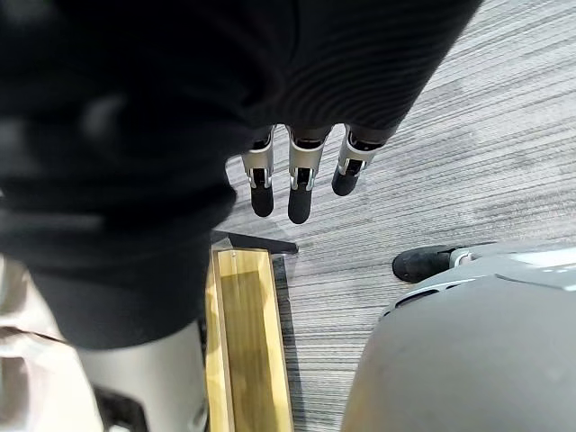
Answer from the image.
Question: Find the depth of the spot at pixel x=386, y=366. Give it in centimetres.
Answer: The camera is 10 cm from the spot at pixel x=386, y=366.

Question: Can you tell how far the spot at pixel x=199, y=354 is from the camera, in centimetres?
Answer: Close to 6 cm.

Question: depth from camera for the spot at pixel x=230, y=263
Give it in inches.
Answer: The spot at pixel x=230, y=263 sits about 23 in away.

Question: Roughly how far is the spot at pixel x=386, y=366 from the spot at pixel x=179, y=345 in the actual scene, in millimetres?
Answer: Straight line: 76 mm.

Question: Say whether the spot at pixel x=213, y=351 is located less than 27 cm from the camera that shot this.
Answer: nope

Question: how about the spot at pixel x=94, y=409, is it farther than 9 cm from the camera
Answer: yep

